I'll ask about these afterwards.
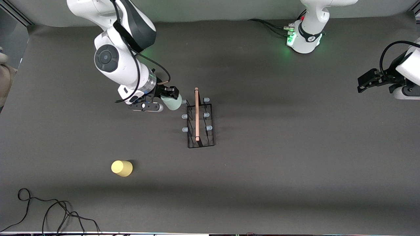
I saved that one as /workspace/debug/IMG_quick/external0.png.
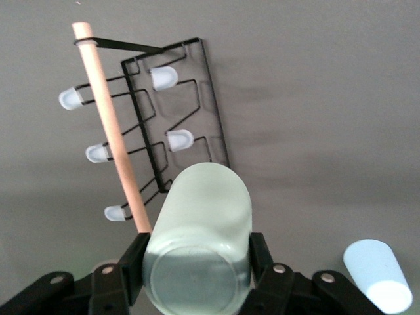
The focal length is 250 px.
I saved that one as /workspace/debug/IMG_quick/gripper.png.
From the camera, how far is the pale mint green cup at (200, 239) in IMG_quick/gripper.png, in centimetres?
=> 11.7 cm
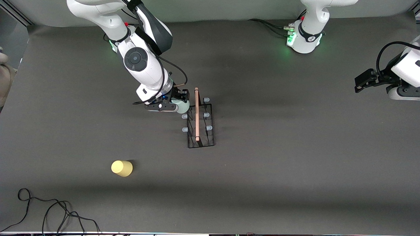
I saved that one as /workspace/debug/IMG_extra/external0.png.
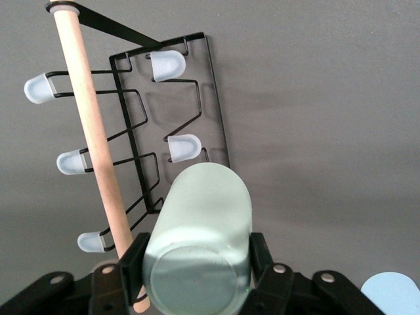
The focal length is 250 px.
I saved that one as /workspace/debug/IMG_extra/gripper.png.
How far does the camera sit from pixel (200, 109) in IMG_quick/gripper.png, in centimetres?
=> 39.7 cm
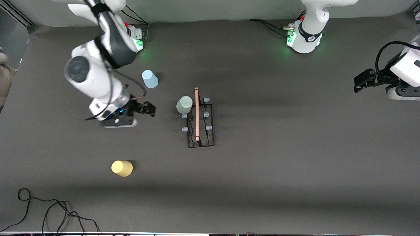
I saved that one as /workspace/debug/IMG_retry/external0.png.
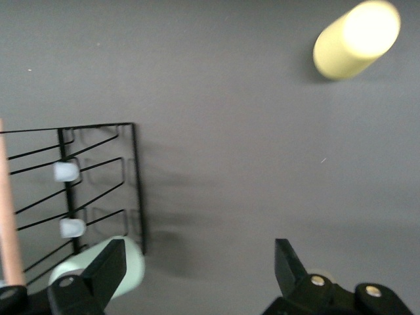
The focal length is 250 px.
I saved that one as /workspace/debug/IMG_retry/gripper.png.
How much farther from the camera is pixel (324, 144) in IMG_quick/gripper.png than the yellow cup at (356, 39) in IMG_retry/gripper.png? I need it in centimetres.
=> 11.2 cm
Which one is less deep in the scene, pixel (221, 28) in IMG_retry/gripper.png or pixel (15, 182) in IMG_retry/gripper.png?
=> pixel (221, 28) in IMG_retry/gripper.png
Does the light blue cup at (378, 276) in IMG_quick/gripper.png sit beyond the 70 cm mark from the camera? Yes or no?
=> no
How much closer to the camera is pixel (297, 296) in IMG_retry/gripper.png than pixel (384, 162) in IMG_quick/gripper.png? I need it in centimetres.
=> 27.8 cm
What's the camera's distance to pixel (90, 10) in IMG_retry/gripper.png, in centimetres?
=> 38.8 cm
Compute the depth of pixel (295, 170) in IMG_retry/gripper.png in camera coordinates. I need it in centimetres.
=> 38.2 cm
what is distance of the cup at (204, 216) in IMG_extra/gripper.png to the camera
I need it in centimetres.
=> 13.5 cm
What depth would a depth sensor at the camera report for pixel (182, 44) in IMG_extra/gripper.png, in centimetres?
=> 32.1 cm
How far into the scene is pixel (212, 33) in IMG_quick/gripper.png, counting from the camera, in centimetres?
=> 35.9 cm
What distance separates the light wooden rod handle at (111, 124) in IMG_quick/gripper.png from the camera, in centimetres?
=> 24.1 cm
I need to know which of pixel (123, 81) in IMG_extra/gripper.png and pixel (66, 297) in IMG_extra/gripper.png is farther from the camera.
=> pixel (123, 81) in IMG_extra/gripper.png
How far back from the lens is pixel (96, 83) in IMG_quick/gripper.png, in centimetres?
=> 23.0 cm
